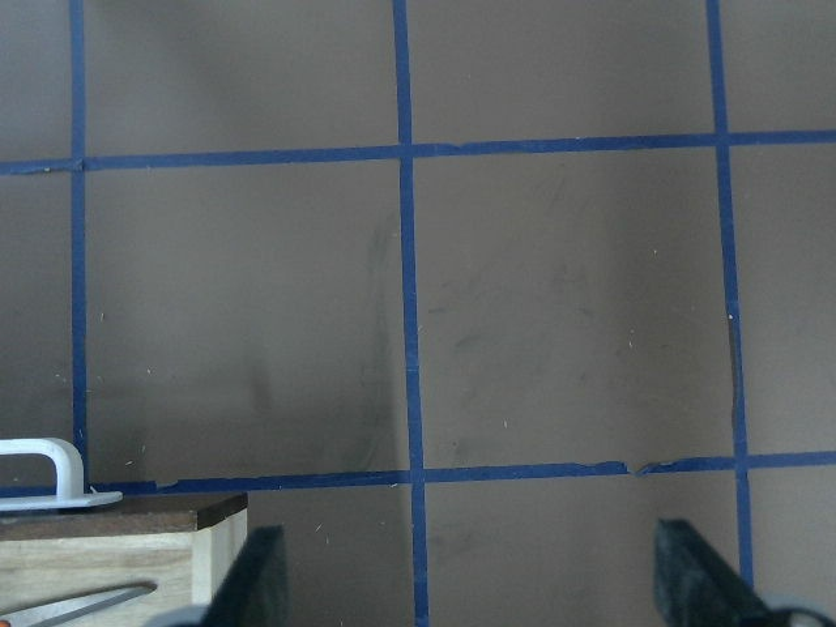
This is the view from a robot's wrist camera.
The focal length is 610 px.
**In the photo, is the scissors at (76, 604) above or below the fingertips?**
Below.

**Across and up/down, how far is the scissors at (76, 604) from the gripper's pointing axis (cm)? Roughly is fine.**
Left by 20 cm; down by 11 cm.

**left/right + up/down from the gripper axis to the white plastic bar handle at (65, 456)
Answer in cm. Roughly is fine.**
Left by 19 cm; down by 3 cm.

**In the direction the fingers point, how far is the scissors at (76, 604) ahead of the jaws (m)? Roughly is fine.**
0.15 m.

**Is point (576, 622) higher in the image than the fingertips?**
No.

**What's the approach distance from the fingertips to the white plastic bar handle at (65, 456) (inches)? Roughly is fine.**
5 in.

